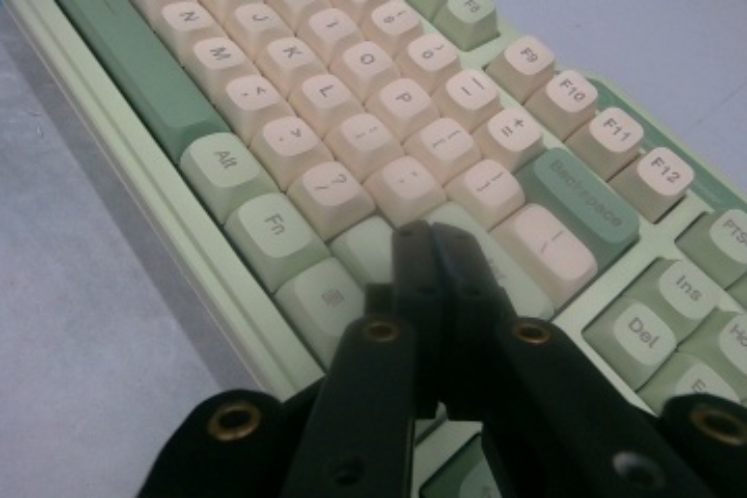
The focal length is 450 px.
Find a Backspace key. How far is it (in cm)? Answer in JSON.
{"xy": [584, 204], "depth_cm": 12.6}
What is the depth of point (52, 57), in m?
0.13
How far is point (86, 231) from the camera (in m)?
0.13
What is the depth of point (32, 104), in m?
0.15
